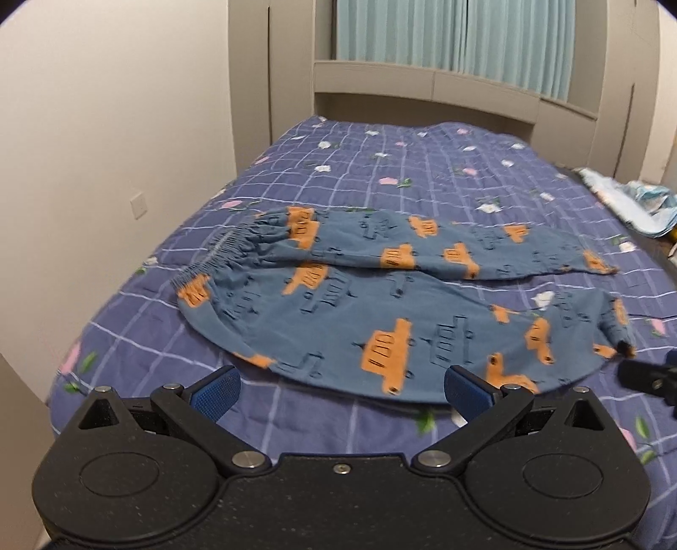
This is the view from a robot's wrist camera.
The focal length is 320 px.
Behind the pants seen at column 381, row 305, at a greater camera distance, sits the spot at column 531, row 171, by 472 millimetres.
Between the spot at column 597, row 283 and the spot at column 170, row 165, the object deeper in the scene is the spot at column 170, row 165.
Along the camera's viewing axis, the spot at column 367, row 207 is 557 millimetres out.
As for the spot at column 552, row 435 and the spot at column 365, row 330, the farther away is the spot at column 365, row 330.
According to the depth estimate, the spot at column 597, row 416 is 67 millimetres from the camera.
